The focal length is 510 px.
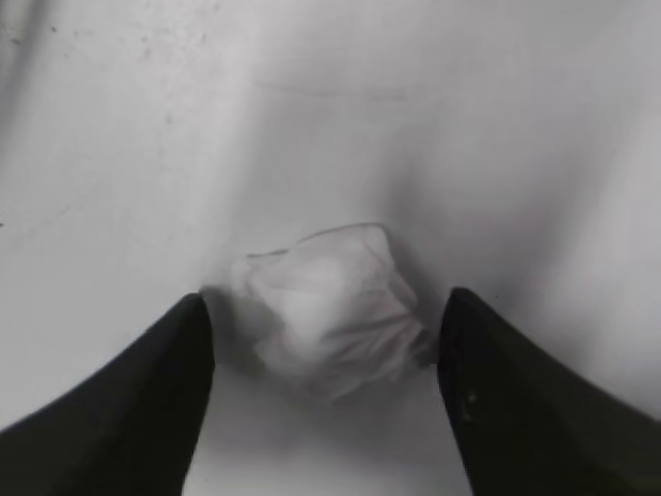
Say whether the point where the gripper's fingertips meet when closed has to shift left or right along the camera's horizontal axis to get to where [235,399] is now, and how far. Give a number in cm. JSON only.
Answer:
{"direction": "left", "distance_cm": 2.3}

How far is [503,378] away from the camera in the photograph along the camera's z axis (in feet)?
0.283

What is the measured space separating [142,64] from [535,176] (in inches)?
3.64

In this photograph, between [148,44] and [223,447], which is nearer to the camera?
[148,44]

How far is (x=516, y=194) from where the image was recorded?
0.121 m

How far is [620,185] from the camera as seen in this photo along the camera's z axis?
0.121 meters

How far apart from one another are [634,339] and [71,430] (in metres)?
0.128

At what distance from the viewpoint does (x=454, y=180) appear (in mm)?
119

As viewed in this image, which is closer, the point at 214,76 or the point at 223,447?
the point at 214,76

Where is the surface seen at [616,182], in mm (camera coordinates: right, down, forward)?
(67, -11, 121)

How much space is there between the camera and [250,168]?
0.383 ft

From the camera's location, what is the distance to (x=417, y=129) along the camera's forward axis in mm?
116

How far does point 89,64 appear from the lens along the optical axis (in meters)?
0.110

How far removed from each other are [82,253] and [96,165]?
21 millimetres

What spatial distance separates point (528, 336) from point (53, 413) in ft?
0.346

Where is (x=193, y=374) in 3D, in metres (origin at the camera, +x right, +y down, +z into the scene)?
(-0.029, 0.030, 0.105)

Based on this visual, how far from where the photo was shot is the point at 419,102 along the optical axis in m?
0.115

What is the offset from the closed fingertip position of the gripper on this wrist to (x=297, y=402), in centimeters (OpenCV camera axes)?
(-0.8, 1.9, 0.9)

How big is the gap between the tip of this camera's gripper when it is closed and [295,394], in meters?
0.020

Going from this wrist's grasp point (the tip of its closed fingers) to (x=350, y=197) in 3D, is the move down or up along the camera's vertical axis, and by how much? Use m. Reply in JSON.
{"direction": "up", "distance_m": 0.033}

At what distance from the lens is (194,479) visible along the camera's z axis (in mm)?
134

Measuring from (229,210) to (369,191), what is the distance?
0.108 feet

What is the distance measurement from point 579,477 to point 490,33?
89mm

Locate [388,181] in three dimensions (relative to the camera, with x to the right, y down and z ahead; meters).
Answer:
(0.013, -0.011, 0.119)
